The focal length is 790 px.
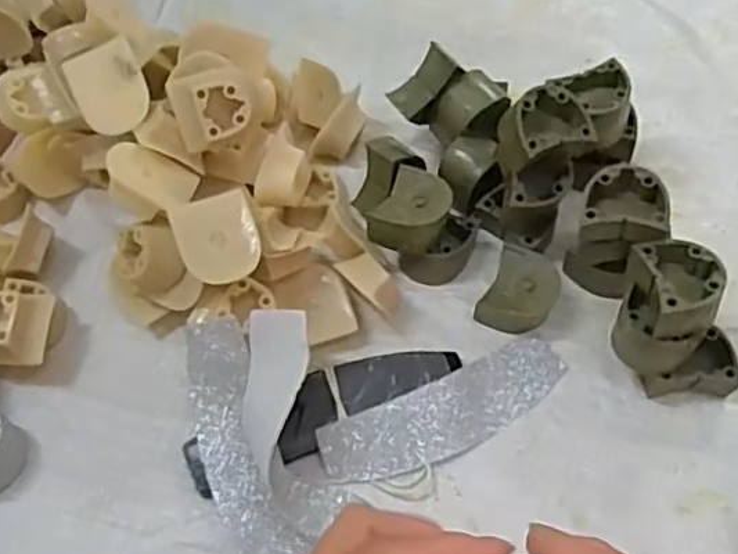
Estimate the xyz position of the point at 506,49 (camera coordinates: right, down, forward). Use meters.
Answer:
(0.098, -0.163, 0.563)

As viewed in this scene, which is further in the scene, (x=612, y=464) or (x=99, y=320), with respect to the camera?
(x=99, y=320)

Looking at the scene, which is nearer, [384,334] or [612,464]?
[612,464]

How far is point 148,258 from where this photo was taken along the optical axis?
43.3 cm

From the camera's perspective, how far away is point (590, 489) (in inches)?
16.48

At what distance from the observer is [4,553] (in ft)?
1.348

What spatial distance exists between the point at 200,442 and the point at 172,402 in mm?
35

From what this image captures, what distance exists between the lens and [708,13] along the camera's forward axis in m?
0.586

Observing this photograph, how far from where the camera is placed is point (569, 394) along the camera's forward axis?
44.4 cm

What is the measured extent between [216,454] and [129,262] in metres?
0.118

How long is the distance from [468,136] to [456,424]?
17.6 centimetres

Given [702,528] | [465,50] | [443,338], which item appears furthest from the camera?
[465,50]

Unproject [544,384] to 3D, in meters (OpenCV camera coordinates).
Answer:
(0.100, 0.061, 0.446)

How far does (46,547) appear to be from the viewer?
409mm

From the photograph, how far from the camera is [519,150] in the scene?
441 millimetres

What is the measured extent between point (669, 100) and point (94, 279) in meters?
0.403

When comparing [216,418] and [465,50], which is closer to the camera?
[216,418]

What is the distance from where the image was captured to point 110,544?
1.335 ft

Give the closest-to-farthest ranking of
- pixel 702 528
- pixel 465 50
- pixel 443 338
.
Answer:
pixel 702 528 → pixel 443 338 → pixel 465 50

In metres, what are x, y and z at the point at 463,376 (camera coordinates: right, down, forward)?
(0.053, 0.056, 0.444)

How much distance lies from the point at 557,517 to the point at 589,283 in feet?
0.449

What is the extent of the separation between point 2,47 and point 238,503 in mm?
361

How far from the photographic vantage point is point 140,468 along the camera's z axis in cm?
42.8
